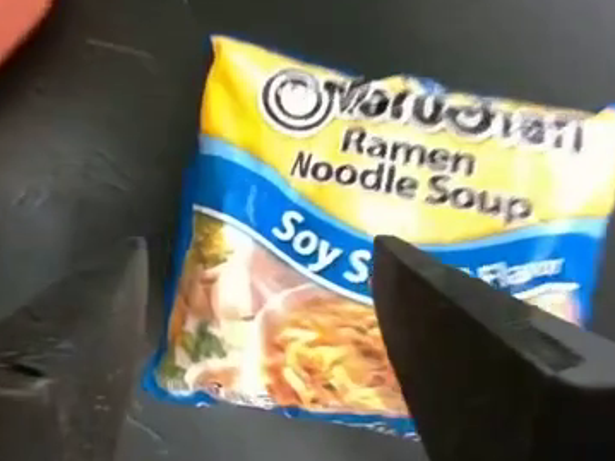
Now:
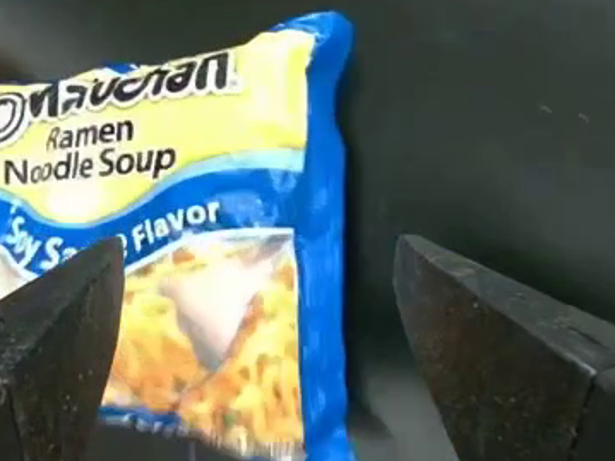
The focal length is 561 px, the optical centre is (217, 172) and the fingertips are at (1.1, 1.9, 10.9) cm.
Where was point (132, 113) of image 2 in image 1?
[475, 149]
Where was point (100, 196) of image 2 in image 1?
[421, 220]
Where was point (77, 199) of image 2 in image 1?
[389, 216]
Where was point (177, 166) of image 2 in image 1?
[536, 219]
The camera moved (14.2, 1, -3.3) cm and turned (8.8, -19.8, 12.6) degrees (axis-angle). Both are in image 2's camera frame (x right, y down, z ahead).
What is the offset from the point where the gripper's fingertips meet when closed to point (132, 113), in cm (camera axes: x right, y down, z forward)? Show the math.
Same point in image 1: (475, 149)
Lens distortion: small
With the camera's turn undone = (475, 149) rotated by (-8.8, 19.8, -12.6) degrees = (760, 145)
Shift in x = 760 - 132 = 628 px
Pixels from centre = 760 - 217 = 543 px
Depth = (focal length * move right - pixels from centre * move ahead) / shift = (561 * 14.2 - 543 * (-3.3)) / 628 = (7966.2 - (-1791.9)) / 628 = 9758.1 / 628 = 15.5 cm
Right of the camera = (x - centre x) * depth / focal length = (132 - 217) * 15.5 / 561 = -2.3 cm
Down from the camera = (y - centre y) * depth / focal length = (113 - 172) * 15.5 / 561 = -1.6 cm
From the fingertips = (right, down, depth) - fingertips = (-2.3, -1.6, 15.5) - (1.1, 1.9, 10.9) = (-3.4, -3.5, 4.6) cm
Between the fingers? no
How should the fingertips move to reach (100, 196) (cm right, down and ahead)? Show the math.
Same point in image 1: (421, 220)
Lens distortion: small
With the camera's turn undone = (421, 220) rotated by (-8.8, 19.8, -12.6) degrees = (710, 247)
Shift in x = 710 - 100 = 610 px
Pixels from centre = 710 - 217 = 493 px
Depth = (focal length * move right - pixels from centre * move ahead) / shift = (561 * 14.2 - 493 * (-3.3)) / 610 = (7966.2 - (-1626.9)) / 610 = 9593.1 / 610 = 15.7 cm
Right of the camera = (x - centre x) * depth / focal length = (100 - 217) * 15.7 / 561 = -3.3 cm
Down from the camera = (y - centre y) * depth / focal length = (196 - 172) * 15.7 / 561 = 0.7 cm
From the fingertips = (right, down, depth) - fingertips = (-3.3, 0.7, 15.7) - (1.1, 1.9, 10.9) = (-4.4, -1.2, 4.8) cm
Between the fingers? no
